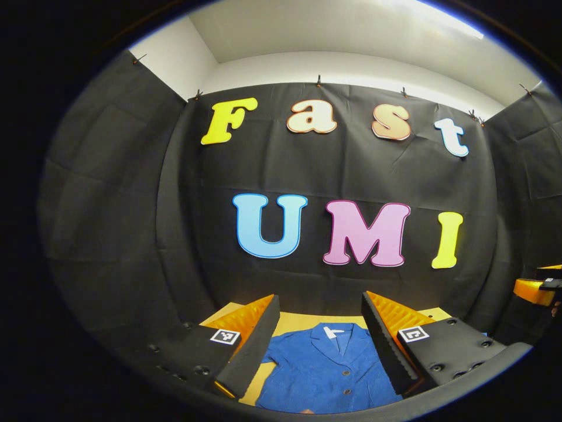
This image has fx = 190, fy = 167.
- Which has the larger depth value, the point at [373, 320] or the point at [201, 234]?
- The point at [201, 234], by depth.
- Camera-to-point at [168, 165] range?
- That's 89.3 centimetres.
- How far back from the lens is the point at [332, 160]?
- Maybe 74.9 centimetres.
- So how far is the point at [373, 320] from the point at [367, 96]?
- Around 105.5 centimetres, point to point.
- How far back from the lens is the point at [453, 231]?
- Depth: 57.8 centimetres.
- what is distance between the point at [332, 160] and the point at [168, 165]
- That's roughly 87.4 centimetres.
